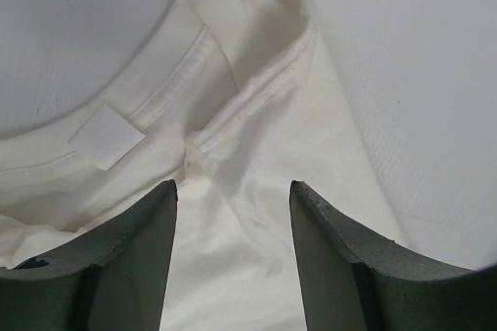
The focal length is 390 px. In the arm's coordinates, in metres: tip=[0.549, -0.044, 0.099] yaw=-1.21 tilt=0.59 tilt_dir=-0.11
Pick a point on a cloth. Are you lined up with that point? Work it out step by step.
Cloth: pixel (232, 96)
Spot straight below the gripper: (193, 127)
Offset right in the picture: about 0.023 m
Offset up in the picture: about 0.016 m
Picture right, in the arm's axes = (cos(yaw), sin(yaw)) = (cos(-1.21), sin(-1.21)) = (0.353, -0.936)
Picture up, in the arm's axes = (-sin(yaw), cos(yaw)) = (0.936, 0.353)
Move = offset right * picture right + offset up * picture up = 0.023 * (0.353, -0.936) + 0.016 * (0.936, 0.353) = (0.023, -0.016) m
New position = tip + move = (0.549, -0.044) + (0.023, -0.016) = (0.572, -0.060) m
Distance to move = sqrt(0.023^2 + (-0.016)^2) = 0.028 m
Lined up (within 0.02 m)? 0.028 >= 0.02, so no
